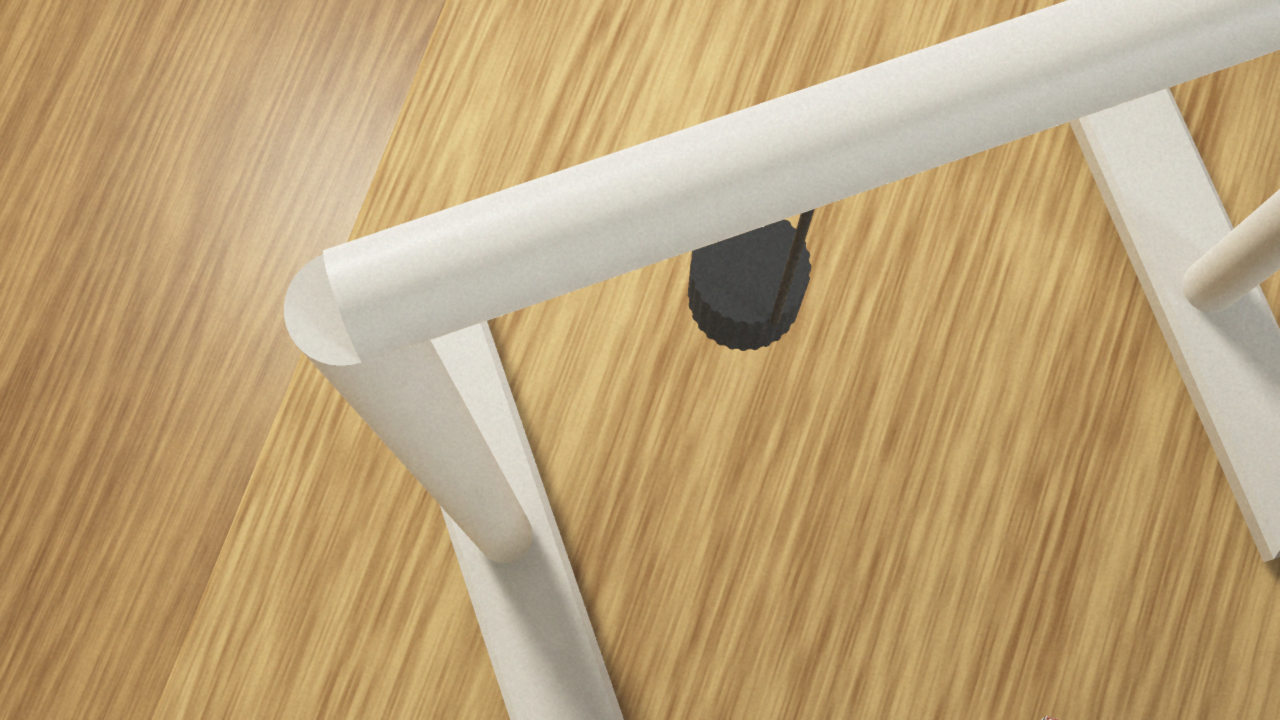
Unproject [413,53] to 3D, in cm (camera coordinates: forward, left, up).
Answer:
(145.3, 20.3, 27.5)

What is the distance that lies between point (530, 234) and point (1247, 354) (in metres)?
0.326

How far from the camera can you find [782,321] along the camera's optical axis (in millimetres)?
324

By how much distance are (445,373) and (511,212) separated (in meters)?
0.057

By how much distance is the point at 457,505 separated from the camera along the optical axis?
13.68 inches

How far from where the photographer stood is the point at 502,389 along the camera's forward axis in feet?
1.554

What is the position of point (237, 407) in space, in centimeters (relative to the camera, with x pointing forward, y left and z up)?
(138.1, 34.3, -4.0)

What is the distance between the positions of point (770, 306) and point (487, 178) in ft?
0.663

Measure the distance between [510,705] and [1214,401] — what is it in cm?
22.1

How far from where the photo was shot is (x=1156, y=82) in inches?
8.78

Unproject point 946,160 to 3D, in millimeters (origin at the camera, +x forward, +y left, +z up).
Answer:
(222, -42, 27)

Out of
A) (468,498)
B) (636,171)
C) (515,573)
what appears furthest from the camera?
(515,573)

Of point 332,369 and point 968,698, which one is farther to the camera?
point 968,698

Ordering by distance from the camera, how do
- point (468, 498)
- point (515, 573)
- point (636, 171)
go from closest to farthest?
point (636, 171) < point (468, 498) < point (515, 573)

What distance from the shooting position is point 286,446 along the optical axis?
18.99 inches

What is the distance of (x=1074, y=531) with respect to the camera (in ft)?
1.560

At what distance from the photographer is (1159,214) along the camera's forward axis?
485 mm

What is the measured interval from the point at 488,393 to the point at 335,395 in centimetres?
4.9

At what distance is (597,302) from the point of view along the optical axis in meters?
0.492

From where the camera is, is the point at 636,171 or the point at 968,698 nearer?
the point at 636,171

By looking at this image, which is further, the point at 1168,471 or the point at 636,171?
the point at 1168,471

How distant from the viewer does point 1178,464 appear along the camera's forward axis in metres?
0.480

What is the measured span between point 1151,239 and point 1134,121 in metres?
0.038
